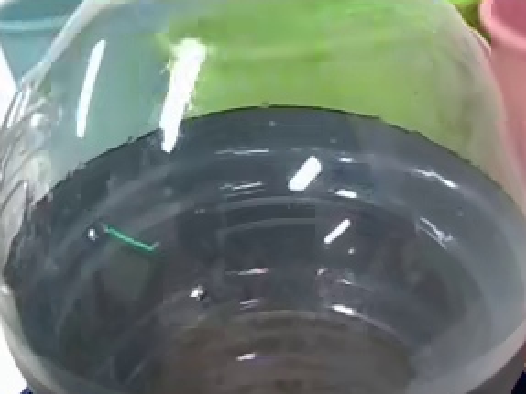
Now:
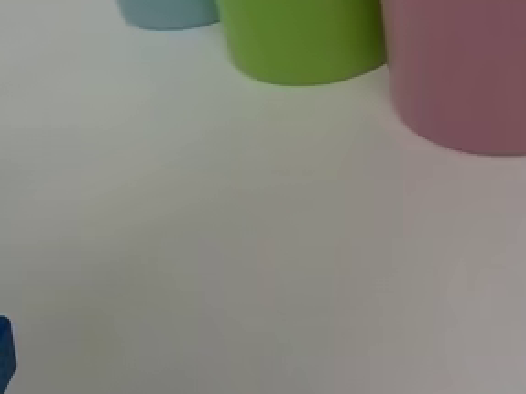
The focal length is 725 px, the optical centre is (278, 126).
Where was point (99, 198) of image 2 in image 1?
out of view
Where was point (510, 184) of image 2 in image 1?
out of view
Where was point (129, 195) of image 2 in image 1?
out of view
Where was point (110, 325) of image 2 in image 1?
out of view
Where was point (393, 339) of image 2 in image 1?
out of view
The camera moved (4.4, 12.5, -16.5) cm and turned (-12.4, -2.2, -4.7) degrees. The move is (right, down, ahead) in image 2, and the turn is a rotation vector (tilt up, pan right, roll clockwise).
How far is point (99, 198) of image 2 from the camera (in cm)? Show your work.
Match in image 1: out of view, so can't triangulate
Estimated depth ≈ 46.8 cm
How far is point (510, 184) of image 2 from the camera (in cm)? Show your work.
Match in image 1: out of view, so can't triangulate
Estimated depth ≈ 42.2 cm
